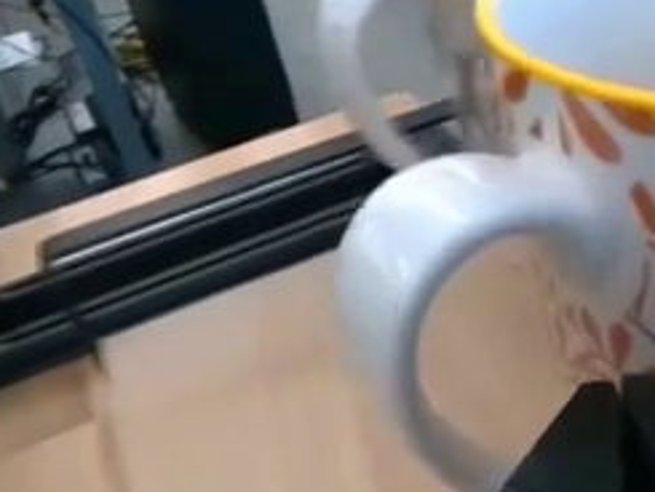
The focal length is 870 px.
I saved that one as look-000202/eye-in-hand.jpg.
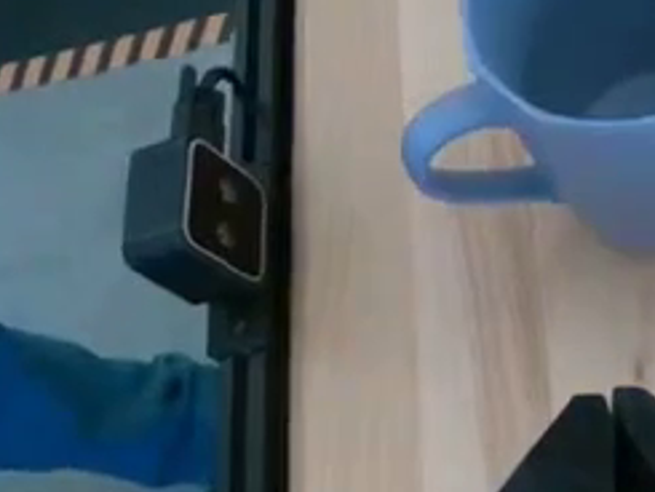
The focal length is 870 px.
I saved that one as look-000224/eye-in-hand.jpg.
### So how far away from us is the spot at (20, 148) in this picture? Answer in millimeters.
1749 mm

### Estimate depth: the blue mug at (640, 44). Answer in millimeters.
280 mm

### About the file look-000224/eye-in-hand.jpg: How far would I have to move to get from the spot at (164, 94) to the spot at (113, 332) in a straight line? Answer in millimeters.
442 mm

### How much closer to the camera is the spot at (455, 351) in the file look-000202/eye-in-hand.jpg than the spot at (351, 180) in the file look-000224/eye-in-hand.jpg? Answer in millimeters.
139 mm

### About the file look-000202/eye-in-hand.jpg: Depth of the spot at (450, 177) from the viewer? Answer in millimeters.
109 mm

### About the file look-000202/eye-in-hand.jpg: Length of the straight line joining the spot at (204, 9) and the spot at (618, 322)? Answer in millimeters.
2472 mm

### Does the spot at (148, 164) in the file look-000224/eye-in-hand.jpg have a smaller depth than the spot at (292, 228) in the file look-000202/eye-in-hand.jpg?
yes

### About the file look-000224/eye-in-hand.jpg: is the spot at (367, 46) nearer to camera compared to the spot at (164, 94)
yes

